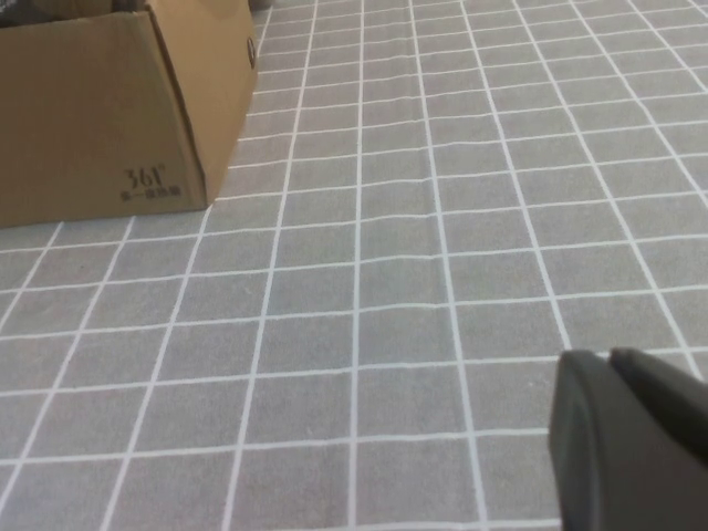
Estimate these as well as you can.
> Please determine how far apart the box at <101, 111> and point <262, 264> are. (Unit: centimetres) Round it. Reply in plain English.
roughly 13 cm
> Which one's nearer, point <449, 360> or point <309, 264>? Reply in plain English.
It's point <449, 360>.
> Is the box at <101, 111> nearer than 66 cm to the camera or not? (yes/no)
yes
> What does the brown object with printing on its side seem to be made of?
It seems to be made of cardboard.
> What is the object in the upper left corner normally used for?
Storing or carrying things
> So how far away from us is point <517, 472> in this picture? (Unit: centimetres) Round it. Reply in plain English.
About 26 cm from the camera.
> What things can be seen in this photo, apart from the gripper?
A box and a grid-patterned surface
